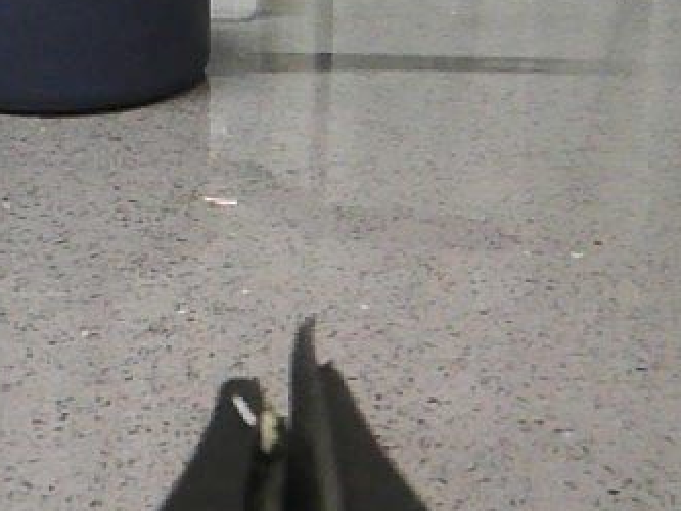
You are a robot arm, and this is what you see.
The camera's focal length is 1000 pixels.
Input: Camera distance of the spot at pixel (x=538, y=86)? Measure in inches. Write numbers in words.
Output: Twenty-two inches.
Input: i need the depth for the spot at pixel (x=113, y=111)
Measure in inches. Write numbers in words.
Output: Nineteen inches.
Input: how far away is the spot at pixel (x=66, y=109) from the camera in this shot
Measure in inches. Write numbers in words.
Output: Eighteen inches.
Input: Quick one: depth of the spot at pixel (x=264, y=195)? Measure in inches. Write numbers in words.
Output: Sixteen inches.
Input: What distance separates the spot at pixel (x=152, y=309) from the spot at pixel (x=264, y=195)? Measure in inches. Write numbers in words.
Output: Four inches.
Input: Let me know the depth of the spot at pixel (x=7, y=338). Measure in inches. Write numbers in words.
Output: Twelve inches.
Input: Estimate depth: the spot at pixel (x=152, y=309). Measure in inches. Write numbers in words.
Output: Thirteen inches.
